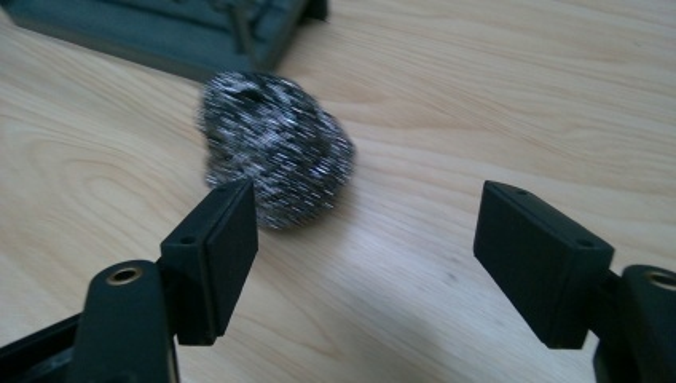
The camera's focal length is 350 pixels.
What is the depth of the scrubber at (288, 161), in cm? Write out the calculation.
Real span ≈ 7.0 cm
Edge pixels: (203, 98), (337, 198)
Span in the image = sqrt((337 - 203)^2 + (198 - 98)^2) = 167 px
Distance = focal length * real span / span in the image = 350 * 7.0 / 167 = 14.7 cm
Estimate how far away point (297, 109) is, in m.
0.137
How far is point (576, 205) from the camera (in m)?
0.156
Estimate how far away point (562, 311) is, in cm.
6.8
